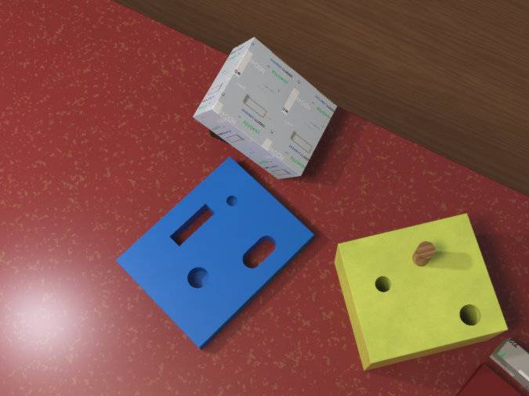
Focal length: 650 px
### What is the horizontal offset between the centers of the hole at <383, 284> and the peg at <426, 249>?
4.2 centimeters

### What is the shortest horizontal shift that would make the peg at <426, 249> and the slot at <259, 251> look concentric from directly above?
15.0 centimeters

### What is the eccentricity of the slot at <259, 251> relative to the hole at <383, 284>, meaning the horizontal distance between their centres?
12.2 centimeters

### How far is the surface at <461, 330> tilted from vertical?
90 deg

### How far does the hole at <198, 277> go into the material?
1.7 centimeters

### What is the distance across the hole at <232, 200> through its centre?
1.1 centimeters

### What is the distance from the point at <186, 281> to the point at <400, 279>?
20.6 centimeters

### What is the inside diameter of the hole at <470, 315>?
1.9 centimeters

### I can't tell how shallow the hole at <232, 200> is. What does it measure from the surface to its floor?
0.8 centimeters

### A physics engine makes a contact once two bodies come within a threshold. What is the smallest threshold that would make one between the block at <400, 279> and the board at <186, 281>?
3.1 centimeters

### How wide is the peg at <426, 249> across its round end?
1.5 centimeters

